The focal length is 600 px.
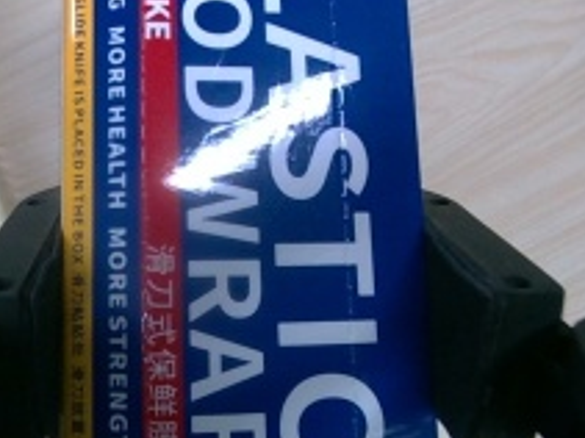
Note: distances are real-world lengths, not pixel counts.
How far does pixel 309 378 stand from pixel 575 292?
1.222 ft

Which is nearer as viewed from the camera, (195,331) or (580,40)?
(195,331)

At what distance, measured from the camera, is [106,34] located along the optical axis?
85 mm

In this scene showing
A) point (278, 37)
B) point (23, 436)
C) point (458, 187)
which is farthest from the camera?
point (458, 187)

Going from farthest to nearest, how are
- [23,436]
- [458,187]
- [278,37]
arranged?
[458,187], [278,37], [23,436]

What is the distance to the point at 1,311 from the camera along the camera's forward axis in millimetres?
65

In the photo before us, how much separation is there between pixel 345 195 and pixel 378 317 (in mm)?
18

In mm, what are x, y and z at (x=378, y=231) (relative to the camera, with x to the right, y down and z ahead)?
(12, 2, 93)

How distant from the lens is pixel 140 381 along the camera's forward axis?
0.265ft

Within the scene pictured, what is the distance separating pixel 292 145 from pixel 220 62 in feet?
0.054

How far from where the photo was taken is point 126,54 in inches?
3.36

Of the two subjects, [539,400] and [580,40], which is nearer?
[539,400]

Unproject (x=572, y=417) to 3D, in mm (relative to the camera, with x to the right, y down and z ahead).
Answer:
(31, 22, 76)

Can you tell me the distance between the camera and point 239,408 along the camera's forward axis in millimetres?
84

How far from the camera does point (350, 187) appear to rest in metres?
0.092

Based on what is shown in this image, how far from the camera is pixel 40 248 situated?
0.076m

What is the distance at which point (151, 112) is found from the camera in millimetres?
86

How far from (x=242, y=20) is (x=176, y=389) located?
0.181 ft

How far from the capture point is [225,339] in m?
0.085

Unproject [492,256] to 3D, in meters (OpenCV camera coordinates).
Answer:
(0.026, 0.005, 0.087)

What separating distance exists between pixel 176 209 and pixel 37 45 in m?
0.266

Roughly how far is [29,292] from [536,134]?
15.28 inches

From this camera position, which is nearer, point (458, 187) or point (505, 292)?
point (505, 292)
